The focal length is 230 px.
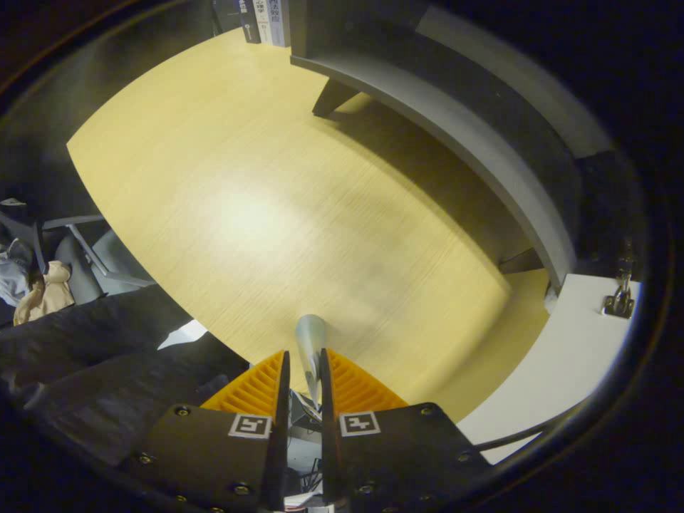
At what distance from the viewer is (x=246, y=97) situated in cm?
21.6

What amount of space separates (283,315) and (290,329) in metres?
0.019

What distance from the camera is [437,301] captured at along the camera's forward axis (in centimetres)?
24.8

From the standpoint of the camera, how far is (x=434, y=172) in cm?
24.6

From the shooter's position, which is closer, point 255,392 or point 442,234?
point 255,392

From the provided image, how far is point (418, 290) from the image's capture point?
24.4 centimetres

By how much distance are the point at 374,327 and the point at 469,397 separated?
151 millimetres

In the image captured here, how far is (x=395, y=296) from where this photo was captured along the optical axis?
0.241 meters

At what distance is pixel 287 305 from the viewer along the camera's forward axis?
0.227 metres

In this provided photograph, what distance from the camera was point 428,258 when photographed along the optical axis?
0.805 ft

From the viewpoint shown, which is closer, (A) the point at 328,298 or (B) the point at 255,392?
(B) the point at 255,392

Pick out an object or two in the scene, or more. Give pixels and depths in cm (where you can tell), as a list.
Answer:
- black cable [522, 433]
- grey cabinet [465, 128]: 13.4 cm
- metal hinge [618, 301]
- chair [95, 256]
- white door panel [558, 363]
- light wooden table [244, 214]: 22.0 cm

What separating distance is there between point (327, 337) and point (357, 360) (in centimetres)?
4.9

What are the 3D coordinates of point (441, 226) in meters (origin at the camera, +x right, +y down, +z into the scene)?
(0.114, -0.040, 0.247)

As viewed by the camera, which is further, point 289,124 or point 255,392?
point 289,124

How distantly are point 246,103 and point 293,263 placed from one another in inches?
9.55

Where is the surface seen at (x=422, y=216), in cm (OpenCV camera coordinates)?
(8.9, -5.1, 24.4)

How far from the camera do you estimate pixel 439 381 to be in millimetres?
252
